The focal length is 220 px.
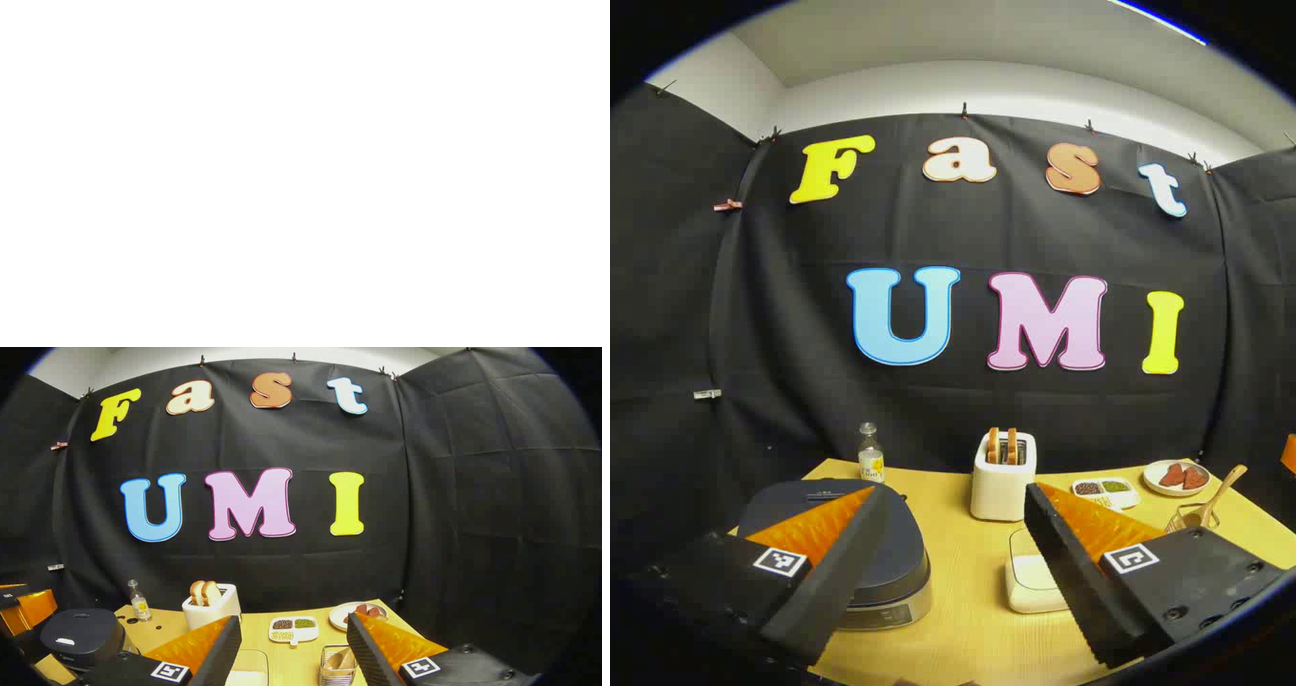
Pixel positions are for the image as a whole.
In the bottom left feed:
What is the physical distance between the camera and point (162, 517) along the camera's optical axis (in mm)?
768

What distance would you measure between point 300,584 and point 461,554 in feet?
2.46

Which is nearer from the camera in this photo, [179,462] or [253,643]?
[253,643]

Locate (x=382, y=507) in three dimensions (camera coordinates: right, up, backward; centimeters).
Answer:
(40.1, 4.9, -101.9)

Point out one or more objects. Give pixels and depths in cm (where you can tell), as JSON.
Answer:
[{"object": "white toaster", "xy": [211, 607], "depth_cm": 50.7}, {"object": "divided dish", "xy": [293, 629], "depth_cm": 61.6}, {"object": "plate", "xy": [341, 616], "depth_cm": 68.5}, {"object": "wire chopstick holder", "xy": [339, 675]}, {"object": "small bottle", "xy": [138, 600], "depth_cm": 56.9}, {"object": "rice cooker", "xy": [80, 638]}]

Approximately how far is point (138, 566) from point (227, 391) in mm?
984

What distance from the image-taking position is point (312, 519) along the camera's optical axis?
0.93 m

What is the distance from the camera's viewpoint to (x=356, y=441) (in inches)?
39.72

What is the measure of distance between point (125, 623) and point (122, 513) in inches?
21.04

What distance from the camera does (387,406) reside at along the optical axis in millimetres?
1070

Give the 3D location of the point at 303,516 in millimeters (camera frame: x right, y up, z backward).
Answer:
(12, -2, -914)

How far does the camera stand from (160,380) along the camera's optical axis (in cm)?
73.2

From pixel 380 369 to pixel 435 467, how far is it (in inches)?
34.70

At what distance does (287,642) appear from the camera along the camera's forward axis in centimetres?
54.8

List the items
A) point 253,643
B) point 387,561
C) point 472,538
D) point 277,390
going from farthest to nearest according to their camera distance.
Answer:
point 387,561 → point 277,390 → point 472,538 → point 253,643

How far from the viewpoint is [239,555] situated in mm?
842

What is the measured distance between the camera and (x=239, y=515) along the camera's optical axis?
0.84m

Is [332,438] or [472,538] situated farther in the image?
[332,438]
